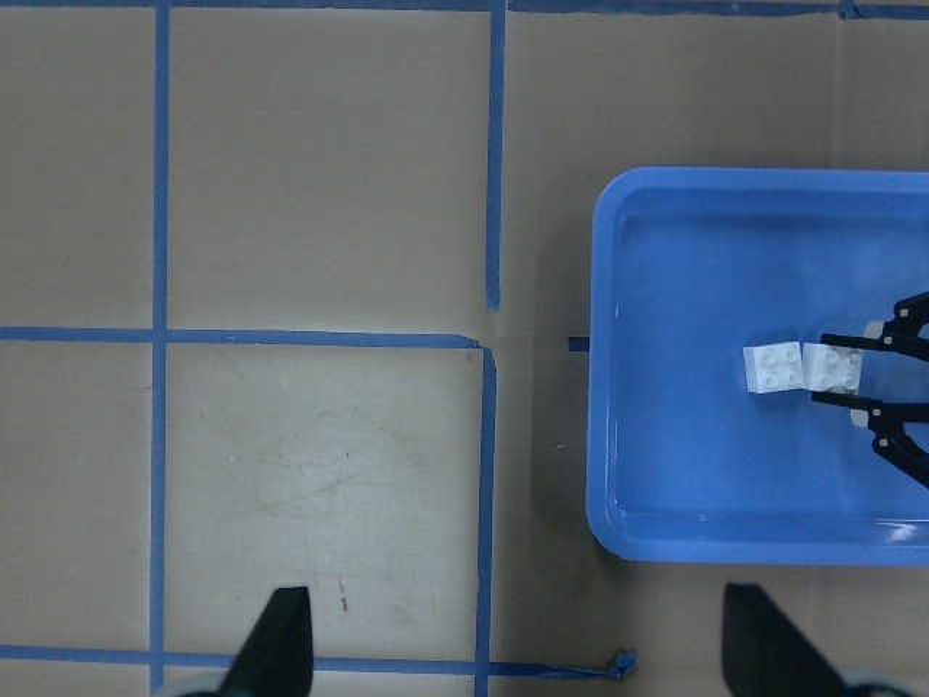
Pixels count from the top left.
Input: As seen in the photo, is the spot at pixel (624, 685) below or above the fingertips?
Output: Below.
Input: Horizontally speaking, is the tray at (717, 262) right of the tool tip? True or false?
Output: True.
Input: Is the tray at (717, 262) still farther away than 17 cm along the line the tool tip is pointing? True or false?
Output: True.
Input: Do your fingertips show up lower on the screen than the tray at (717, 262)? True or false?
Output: True.
